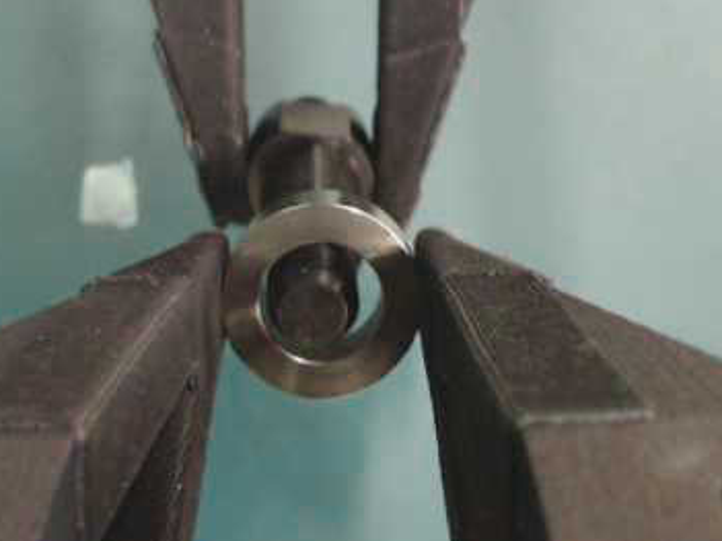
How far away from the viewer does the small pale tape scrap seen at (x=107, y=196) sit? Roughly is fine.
approximately 11 in
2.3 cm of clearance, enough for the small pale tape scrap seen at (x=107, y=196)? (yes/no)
yes
